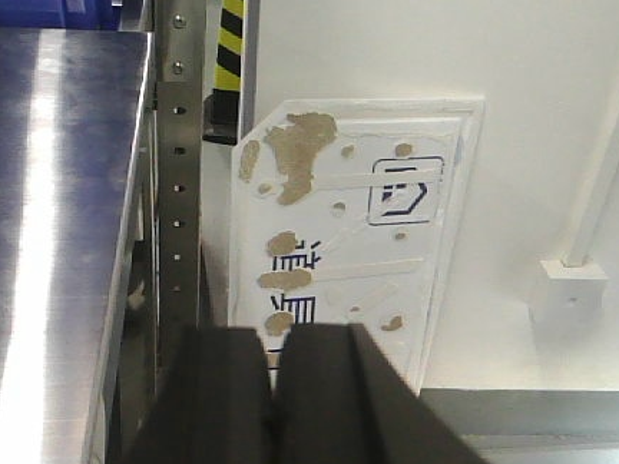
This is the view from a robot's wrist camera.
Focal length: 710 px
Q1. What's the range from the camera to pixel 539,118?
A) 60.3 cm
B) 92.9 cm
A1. B

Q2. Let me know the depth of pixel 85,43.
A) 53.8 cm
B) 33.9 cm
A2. A

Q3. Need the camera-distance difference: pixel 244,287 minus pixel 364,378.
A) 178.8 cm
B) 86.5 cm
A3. B

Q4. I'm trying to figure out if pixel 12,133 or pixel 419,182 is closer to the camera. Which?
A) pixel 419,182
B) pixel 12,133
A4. B

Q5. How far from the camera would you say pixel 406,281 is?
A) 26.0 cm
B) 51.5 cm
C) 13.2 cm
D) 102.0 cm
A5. D

